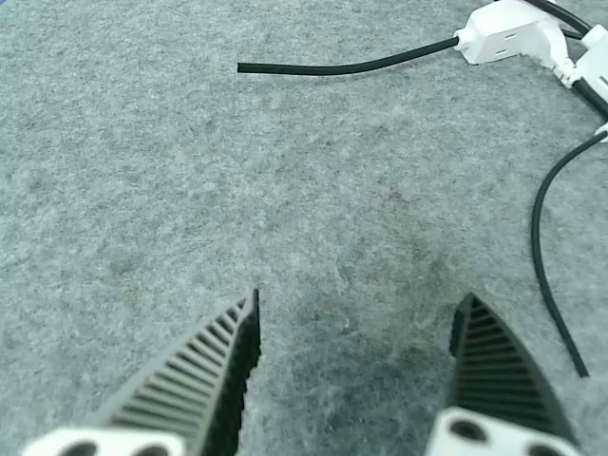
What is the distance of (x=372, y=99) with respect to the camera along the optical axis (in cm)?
21.0

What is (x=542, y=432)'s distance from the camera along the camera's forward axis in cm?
7.2

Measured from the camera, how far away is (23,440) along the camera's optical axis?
6.21 inches

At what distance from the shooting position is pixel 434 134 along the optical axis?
20.5 centimetres

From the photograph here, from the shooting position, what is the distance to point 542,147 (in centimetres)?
20.5

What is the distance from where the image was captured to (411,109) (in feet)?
0.687

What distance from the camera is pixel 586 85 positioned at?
211mm

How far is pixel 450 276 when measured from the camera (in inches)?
7.17

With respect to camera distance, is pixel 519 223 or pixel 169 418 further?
pixel 519 223

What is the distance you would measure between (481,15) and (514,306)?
142mm

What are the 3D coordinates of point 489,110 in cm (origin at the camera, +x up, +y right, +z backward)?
(5.5, 9.4, -21.1)

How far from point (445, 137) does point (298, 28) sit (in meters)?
0.098

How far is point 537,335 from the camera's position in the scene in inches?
6.86

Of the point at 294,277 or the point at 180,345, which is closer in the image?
the point at 180,345

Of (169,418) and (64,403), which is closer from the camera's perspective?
(169,418)

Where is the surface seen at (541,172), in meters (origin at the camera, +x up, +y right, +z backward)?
(0.024, 0.113, -0.200)

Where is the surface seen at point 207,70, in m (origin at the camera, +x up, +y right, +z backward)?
(0.079, -0.046, -0.223)

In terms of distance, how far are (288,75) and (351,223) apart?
0.278 feet

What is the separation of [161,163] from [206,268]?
5.7cm

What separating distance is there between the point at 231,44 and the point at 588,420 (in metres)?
0.234

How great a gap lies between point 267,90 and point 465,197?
4.23 inches
